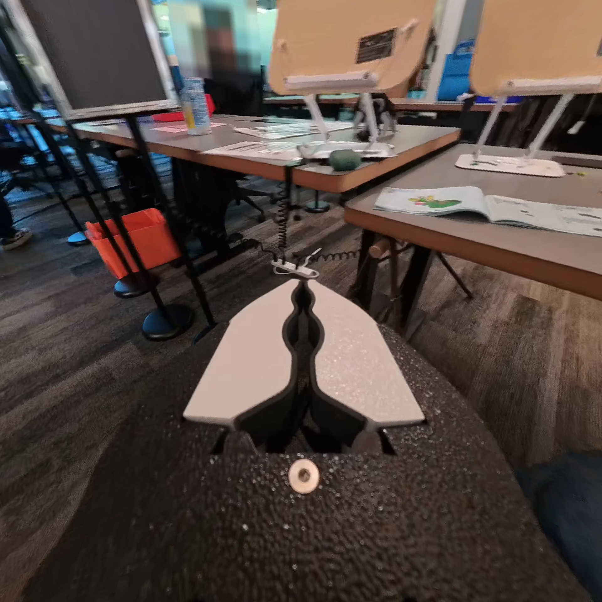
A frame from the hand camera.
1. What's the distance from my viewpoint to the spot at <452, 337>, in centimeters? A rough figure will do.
It's about 115 centimeters away.
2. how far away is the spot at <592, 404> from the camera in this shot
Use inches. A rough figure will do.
Around 36 inches.
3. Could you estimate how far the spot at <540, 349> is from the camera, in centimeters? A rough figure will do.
I'd say 109 centimeters.
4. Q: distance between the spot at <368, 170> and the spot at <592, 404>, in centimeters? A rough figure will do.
Looks like 117 centimeters.
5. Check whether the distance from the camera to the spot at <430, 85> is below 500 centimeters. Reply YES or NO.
YES.
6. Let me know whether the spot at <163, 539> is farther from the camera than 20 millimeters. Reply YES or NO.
YES.
